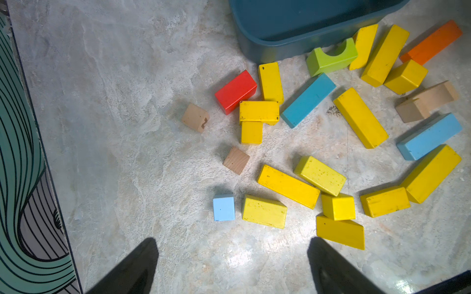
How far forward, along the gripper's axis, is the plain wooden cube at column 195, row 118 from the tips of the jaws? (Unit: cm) 16.7
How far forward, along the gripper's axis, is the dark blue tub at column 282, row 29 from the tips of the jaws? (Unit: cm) 26.1
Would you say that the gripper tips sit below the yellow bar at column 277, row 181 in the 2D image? yes
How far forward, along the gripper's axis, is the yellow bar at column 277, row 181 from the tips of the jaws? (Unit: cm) 13.6
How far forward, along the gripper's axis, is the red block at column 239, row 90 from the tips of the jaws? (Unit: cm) 18.6
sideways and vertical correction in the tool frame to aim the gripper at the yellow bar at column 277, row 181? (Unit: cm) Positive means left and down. (-6.6, 6.3)
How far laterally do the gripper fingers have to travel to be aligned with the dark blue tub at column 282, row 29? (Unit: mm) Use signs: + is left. -81
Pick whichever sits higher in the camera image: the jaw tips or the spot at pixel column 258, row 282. the jaw tips
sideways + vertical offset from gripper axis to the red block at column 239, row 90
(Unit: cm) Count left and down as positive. (-1.0, -5.1)
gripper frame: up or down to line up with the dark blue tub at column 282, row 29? up
